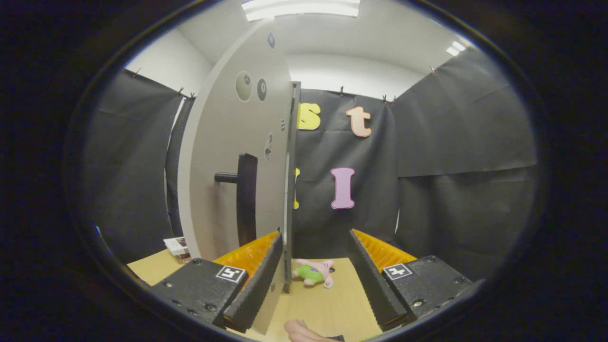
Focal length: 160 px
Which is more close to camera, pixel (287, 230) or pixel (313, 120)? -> Pixel (287, 230)
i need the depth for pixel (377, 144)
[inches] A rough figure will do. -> Around 41 in
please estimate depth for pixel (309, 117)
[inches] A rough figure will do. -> Around 41 in
